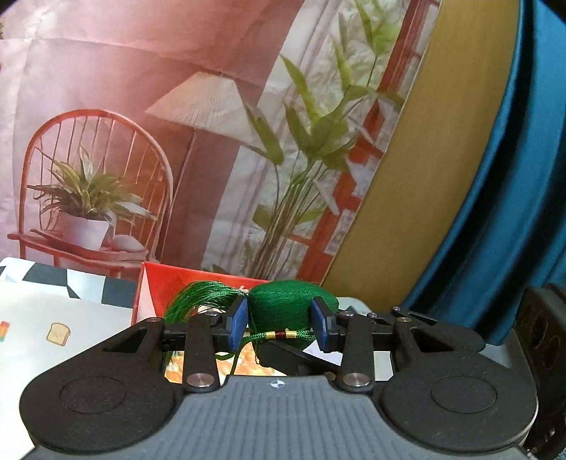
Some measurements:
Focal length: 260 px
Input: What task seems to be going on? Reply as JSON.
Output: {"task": "moving a green stringy bundle into or out of a red box"}
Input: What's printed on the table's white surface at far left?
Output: It has small printed motifs, including one that looks like a slice of bread.
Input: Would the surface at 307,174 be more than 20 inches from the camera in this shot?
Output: Yes.
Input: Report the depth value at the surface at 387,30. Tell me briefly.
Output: Its depth is about 18.7 inches.
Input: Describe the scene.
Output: A black gripper with blue fingertips holds a dark green bundle with loose strands over an open red box on a white, patterned surface. Behind it is a pinkish backdrop showing a red spindle-back chair with a potted plant, a lamp and tall leafy stems. A tan panel and a blue curtain are on the right.
